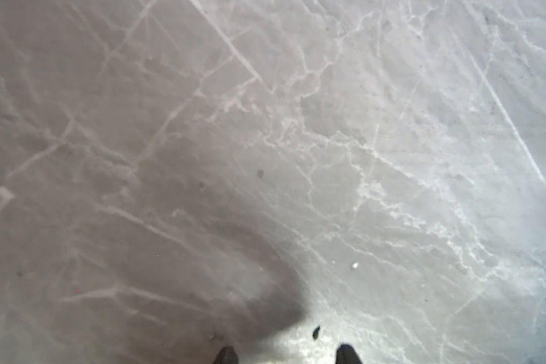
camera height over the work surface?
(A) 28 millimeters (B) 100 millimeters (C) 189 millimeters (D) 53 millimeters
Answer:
(B)
